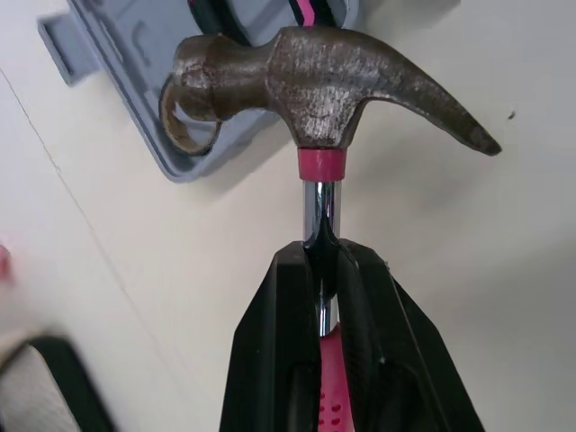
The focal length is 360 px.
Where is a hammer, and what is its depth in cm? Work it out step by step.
Pixel: (305, 82)
Edges: (330, 28), (330, 149)
Apparent span = 149 - 28 = 121 px
Real span ≈ 2.8 cm
Depth = focal length * real span / apparent span = 360 * 2.8 / 121 = 8.3 cm
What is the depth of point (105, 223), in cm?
24.4
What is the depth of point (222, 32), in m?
0.147
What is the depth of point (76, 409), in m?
0.271
